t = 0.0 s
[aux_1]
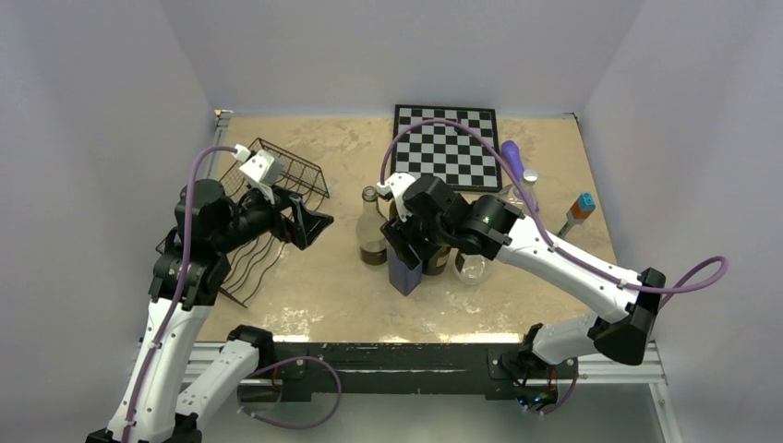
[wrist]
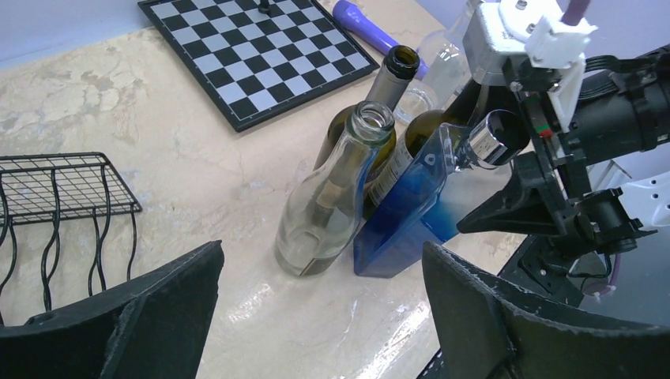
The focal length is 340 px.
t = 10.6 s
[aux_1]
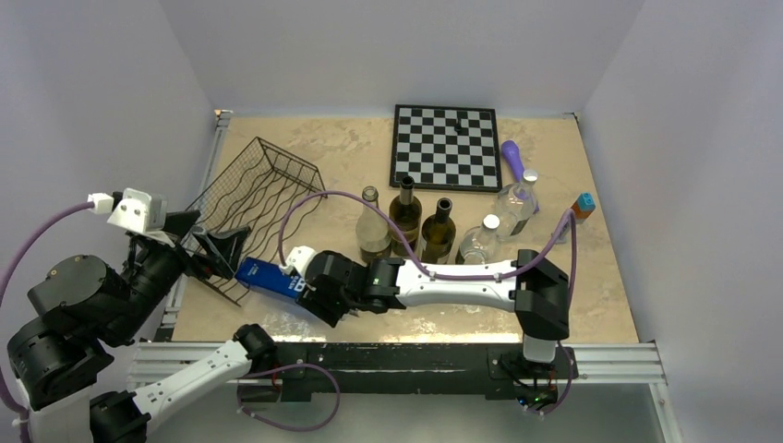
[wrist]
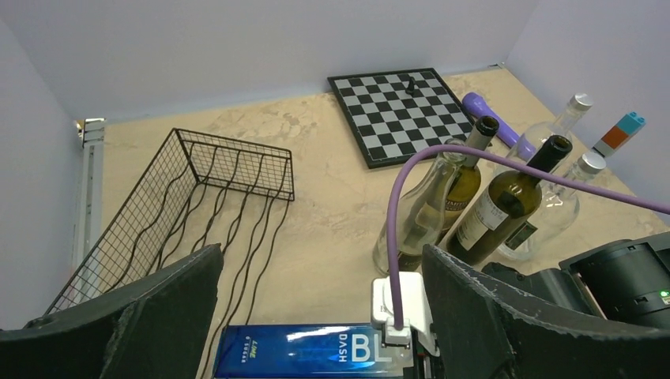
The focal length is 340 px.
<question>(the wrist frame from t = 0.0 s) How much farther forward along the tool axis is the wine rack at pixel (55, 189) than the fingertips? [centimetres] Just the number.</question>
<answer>15.6</answer>
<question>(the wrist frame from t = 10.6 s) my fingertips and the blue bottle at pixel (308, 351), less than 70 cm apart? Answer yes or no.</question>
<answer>yes</answer>
